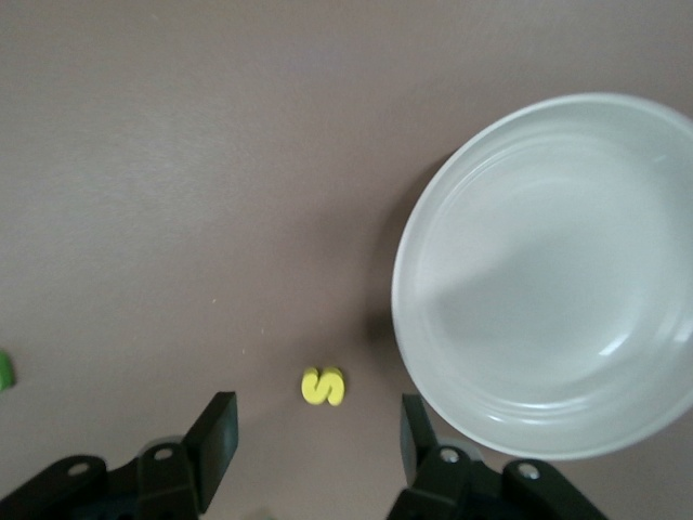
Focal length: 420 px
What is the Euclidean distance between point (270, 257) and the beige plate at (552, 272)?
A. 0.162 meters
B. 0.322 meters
A. 0.162 meters
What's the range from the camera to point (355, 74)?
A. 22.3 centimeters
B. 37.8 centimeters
A. 22.3 centimeters
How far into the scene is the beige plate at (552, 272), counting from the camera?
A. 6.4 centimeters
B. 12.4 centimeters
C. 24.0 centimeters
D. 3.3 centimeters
C. 24.0 centimeters
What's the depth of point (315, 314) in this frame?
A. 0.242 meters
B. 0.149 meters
A. 0.242 meters
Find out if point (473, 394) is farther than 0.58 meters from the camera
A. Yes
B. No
B. No
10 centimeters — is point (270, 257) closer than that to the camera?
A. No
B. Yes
A. No
